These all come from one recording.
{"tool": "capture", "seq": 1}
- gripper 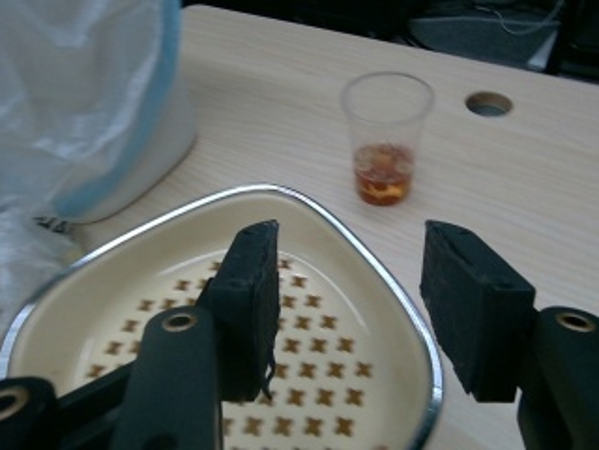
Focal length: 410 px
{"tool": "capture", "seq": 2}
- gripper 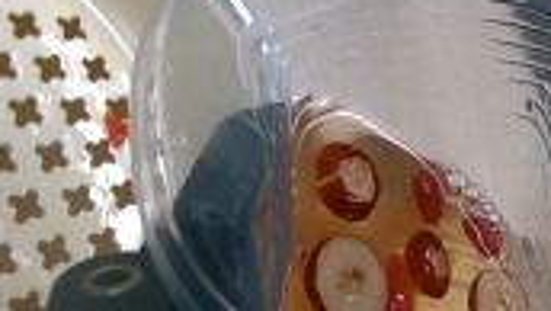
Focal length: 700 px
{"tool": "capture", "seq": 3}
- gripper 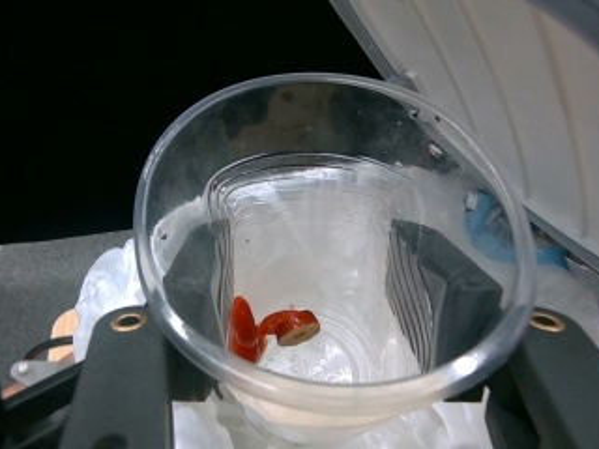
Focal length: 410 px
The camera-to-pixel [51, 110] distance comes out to 0.803 metres.
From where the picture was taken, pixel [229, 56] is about 0.741 metres away.
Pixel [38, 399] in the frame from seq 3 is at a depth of 0.062 metres.
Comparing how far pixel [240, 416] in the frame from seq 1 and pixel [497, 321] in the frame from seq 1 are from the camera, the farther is pixel [240, 416] in the frame from seq 1.
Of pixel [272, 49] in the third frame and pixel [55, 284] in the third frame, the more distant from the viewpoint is pixel [55, 284] in the third frame.
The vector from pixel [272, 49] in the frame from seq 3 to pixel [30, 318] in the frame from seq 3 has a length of 1.073 metres.
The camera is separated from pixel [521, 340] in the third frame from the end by 0.070 metres.
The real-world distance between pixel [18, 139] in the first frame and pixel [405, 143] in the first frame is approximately 0.270 metres.
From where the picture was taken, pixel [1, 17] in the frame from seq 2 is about 0.162 metres away.
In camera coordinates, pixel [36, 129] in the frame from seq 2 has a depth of 0.160 metres.
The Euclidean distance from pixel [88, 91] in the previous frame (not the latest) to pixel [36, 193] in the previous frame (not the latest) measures 0.028 metres.
